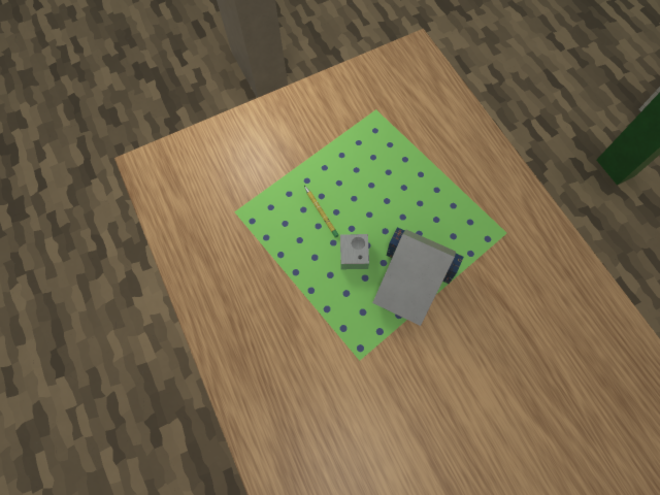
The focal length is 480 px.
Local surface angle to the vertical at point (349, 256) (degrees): 90 degrees
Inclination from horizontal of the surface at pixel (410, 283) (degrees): 39 degrees
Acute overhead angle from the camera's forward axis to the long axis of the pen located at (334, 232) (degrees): 27 degrees
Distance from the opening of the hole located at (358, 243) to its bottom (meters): 0.017 metres
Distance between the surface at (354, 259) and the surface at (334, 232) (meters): 0.080 metres
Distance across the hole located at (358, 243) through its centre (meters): 0.027 metres
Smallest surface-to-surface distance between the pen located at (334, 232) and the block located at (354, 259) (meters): 0.010 metres
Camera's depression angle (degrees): 69 degrees
